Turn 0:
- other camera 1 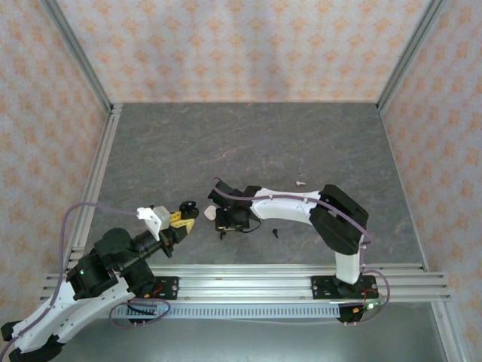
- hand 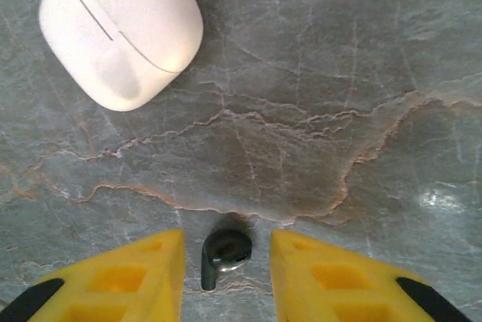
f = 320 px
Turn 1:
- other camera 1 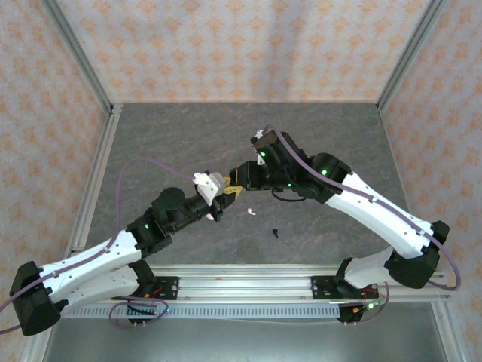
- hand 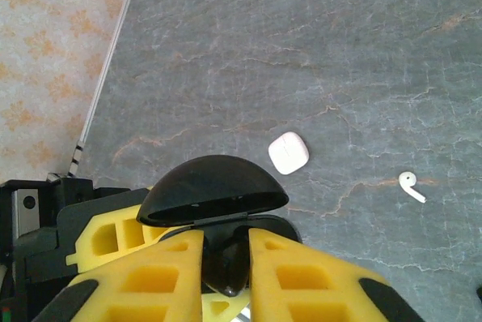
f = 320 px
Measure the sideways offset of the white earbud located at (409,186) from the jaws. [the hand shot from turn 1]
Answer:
18.8 cm right
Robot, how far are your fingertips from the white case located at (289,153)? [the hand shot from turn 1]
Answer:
29.6 cm
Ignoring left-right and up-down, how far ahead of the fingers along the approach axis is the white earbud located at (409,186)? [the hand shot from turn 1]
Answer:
19.4 cm
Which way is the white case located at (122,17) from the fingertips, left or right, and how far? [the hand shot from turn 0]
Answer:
2.7 cm left
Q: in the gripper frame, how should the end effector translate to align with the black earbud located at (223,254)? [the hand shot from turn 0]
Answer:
0.1 cm left and 1.4 cm down
